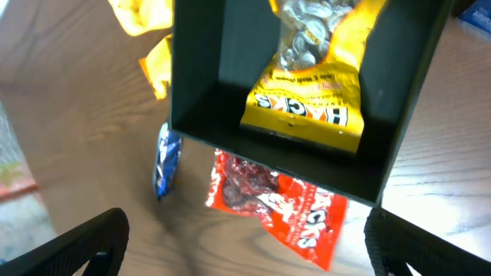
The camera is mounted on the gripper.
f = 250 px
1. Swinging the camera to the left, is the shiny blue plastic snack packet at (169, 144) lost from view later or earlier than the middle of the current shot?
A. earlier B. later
B
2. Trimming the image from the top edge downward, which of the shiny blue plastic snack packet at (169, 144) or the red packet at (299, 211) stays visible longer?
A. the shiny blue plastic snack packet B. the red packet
B
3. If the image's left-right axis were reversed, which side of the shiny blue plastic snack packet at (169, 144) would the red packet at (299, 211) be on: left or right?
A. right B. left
B
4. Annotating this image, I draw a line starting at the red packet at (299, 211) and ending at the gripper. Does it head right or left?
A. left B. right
A
